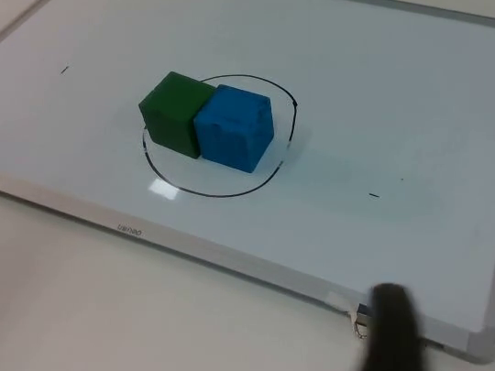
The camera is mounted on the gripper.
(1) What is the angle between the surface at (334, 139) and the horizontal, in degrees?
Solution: 0°
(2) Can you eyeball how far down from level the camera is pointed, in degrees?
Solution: 50°
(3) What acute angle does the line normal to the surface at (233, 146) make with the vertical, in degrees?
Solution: 89°
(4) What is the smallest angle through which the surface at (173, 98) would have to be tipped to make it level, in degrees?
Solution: 0°
